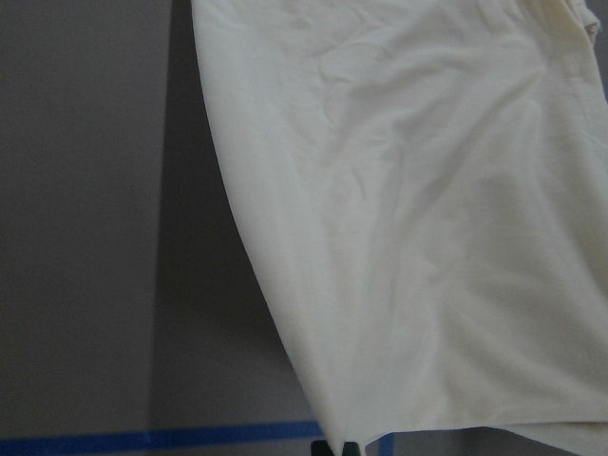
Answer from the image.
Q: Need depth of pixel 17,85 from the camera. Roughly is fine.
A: 0.23 metres
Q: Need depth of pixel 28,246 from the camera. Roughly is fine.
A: 0.22 metres
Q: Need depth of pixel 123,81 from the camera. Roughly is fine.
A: 0.24 metres
